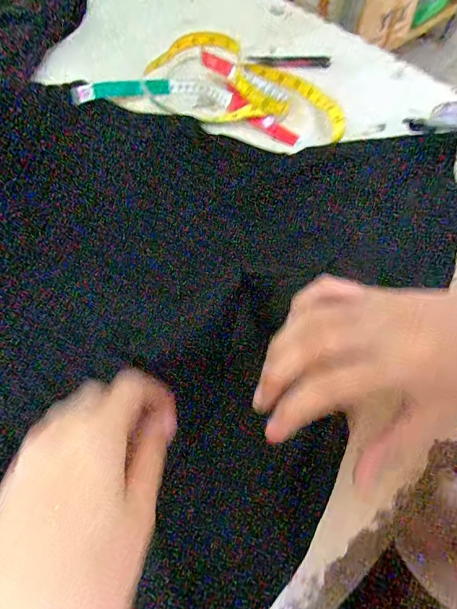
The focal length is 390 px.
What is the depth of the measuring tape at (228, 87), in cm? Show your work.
Edge pixels: (73, 86), (340, 139)
True size ~ 34.8 cm
Apparent size = sqrt((340 - 73)**2 + (139 - 86)**2) = 272 px
Depth = focal length * true size / apparent size = 390 * 34.8 / 272 = 49.9 cm
